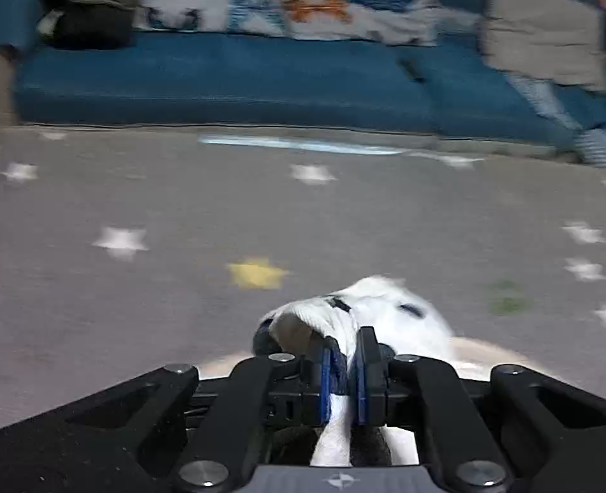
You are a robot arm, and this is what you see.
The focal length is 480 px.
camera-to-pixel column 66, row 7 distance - 1026mm
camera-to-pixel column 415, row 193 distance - 346mm
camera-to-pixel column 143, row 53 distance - 1131mm
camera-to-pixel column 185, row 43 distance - 1220mm
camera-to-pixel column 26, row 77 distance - 954mm
